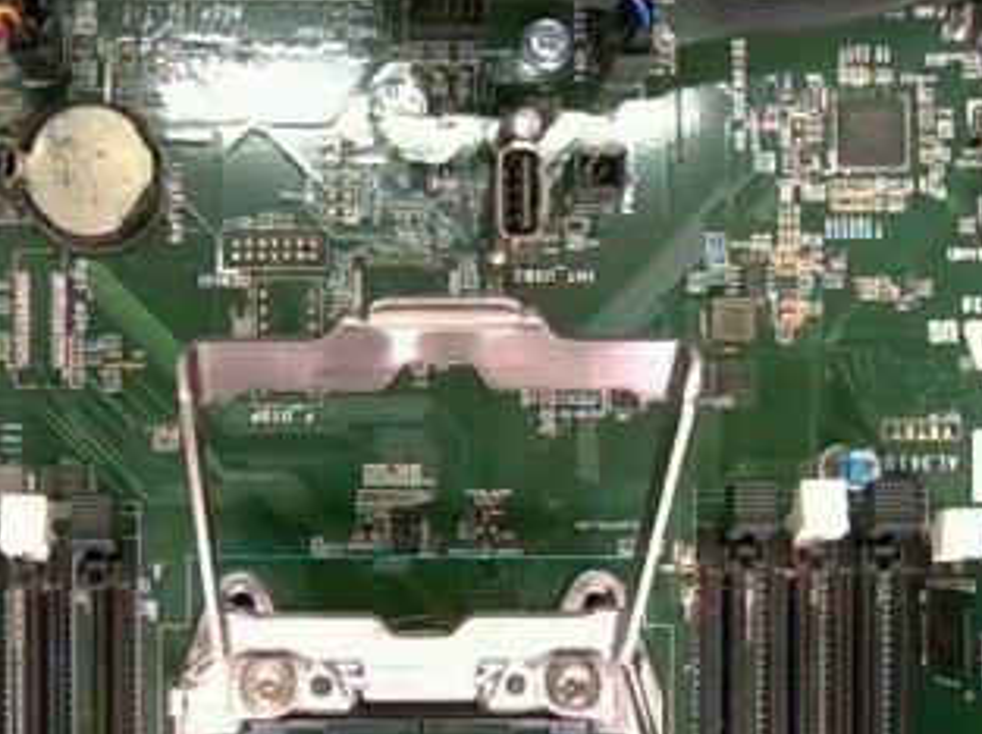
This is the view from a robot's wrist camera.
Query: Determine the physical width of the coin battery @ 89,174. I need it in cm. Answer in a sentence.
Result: The span of the coin battery @ 89,174 from edge to edge is 2.2 cm.
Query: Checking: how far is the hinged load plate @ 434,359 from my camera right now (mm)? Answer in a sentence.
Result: The distance from the camera to the hinged load plate @ 434,359 is 144 mm.
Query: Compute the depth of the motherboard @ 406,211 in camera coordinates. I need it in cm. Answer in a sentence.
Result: The depth of the motherboard @ 406,211 is 19.7 cm.
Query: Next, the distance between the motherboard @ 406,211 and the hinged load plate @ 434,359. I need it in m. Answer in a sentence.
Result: From the motherboard @ 406,211 to the hinged load plate @ 434,359 it is 0.060 m.
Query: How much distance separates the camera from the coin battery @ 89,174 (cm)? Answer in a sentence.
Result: The coin battery @ 89,174 sits 19.0 cm from the camera.
